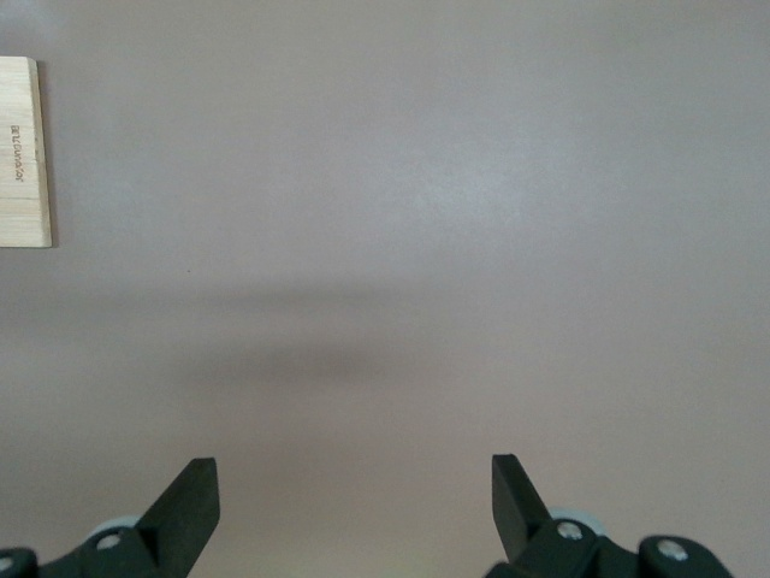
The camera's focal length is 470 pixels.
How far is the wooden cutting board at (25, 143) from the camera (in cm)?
58.2
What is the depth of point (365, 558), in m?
0.679
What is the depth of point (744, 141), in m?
0.584
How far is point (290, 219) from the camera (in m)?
0.613
